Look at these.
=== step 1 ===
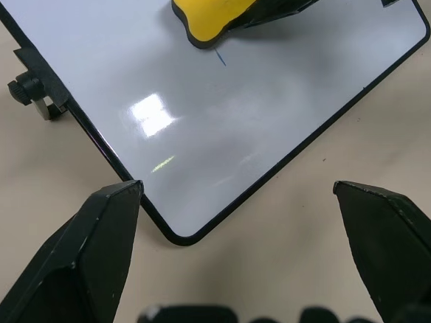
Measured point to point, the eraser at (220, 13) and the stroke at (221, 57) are 1.1 inches apart.
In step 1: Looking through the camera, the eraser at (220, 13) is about 6.2 inches away.
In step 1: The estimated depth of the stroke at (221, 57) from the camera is 7.0 inches.
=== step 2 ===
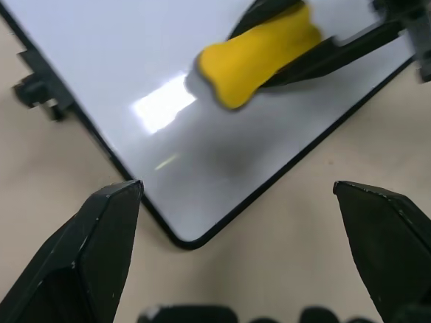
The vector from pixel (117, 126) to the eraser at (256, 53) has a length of 3.3 inches.
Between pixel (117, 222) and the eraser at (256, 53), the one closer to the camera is pixel (117, 222).
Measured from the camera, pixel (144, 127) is 6.3 inches away.
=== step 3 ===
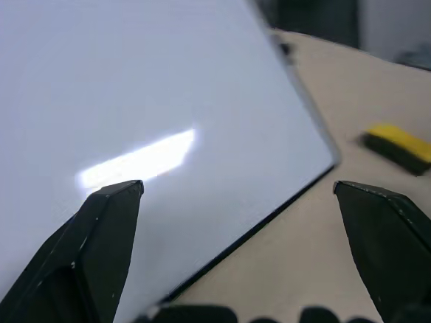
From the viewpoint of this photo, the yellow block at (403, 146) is 11.6 inches away.
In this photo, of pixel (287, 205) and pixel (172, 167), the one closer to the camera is pixel (172, 167).
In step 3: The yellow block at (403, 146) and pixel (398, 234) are 10.7 inches apart.
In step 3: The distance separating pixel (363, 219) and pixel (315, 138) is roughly 7.6 inches.
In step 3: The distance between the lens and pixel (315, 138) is 10.6 inches.
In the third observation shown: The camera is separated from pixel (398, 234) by 2.8 inches.
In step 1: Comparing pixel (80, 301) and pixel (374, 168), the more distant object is pixel (374, 168).
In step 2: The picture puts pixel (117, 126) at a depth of 6.1 inches.
